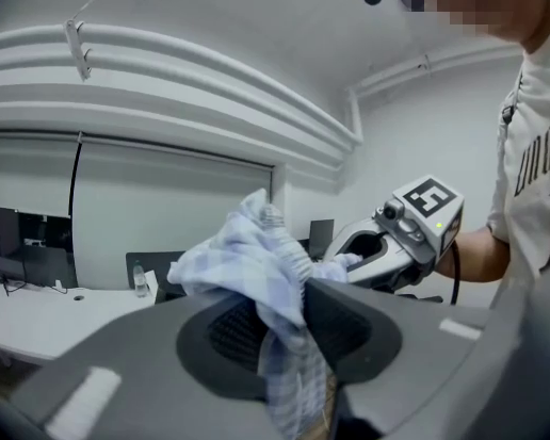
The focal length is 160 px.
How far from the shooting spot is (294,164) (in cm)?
164.8

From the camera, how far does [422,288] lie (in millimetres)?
1220

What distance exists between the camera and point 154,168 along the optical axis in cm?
106.8

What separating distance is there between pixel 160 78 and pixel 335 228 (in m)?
2.40

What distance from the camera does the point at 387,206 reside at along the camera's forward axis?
0.18 meters

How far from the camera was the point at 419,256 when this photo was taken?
0.14 meters

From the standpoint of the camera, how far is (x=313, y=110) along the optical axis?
97.9 cm

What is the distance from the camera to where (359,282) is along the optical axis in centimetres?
15.6

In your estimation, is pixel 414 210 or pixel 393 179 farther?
pixel 393 179

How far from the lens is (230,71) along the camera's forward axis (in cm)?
63.7

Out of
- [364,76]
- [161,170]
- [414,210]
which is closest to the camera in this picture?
[414,210]

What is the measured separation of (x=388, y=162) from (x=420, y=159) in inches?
14.91

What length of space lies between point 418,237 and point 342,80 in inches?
102.95

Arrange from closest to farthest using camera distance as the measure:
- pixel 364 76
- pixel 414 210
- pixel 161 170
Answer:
pixel 414 210 → pixel 161 170 → pixel 364 76

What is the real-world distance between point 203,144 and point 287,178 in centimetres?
84.9

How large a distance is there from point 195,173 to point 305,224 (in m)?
1.27

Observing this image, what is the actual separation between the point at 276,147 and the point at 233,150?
447mm

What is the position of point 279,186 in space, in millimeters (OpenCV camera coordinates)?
(49, -341, 1628)

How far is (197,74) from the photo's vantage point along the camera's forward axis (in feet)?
2.17

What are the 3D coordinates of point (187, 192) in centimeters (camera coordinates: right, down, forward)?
(-73.8, -22.1, 124.4)

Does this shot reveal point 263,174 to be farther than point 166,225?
Yes

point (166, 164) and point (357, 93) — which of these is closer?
point (166, 164)

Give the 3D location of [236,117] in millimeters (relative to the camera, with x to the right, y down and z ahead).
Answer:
(-315, -801, 1102)
